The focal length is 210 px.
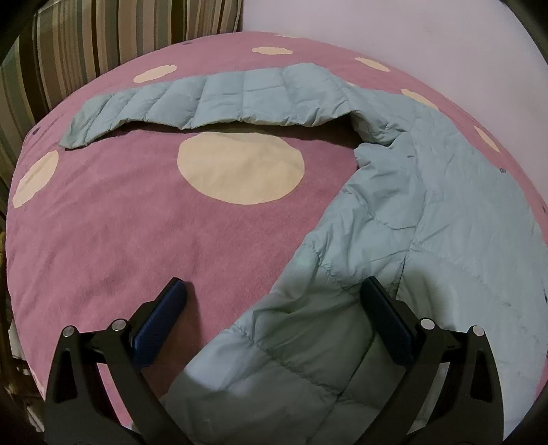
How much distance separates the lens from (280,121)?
0.177m

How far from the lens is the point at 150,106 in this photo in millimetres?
181

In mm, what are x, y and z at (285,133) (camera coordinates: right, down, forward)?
(9, -85, 186)

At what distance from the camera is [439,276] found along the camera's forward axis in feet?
0.319

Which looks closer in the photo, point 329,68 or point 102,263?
point 102,263

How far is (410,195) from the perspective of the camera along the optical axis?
127 mm

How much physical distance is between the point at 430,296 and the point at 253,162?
153 mm

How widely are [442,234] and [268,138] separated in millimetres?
162

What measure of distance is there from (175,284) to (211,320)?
26 mm

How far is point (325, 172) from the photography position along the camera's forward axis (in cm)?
16.3

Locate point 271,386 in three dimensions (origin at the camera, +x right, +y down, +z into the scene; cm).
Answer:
(-0.1, 7.1, 7.2)

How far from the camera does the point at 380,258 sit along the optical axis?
0.340 feet

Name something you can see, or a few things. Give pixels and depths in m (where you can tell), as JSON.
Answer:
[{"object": "pale blue quilted jacket", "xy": [428, 212], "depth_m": 0.122}, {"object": "pale wall", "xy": [411, 34]}, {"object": "pink blanket", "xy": [120, 223], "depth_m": 0.118}, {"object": "striped cloth", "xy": [103, 41]}]

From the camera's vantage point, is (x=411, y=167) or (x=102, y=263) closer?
(x=102, y=263)

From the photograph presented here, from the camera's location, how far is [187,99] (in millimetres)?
202

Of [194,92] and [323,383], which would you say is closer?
[323,383]

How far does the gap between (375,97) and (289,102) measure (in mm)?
143

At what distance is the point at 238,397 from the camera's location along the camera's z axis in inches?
2.67
